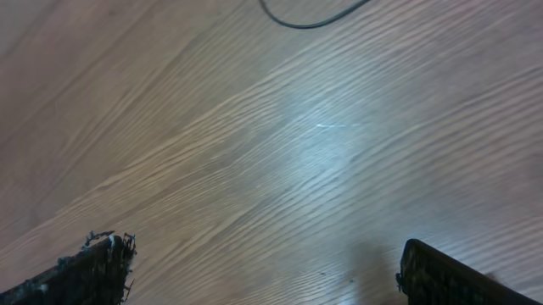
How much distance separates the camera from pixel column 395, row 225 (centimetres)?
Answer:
35.5 centimetres
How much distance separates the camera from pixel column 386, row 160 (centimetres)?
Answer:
35.7 centimetres
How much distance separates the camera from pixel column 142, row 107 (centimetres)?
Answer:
48.3 centimetres
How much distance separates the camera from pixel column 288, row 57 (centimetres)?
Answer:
39.6 centimetres
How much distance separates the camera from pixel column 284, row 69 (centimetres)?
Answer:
39.8 centimetres
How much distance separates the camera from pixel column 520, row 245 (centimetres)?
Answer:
31.3 centimetres
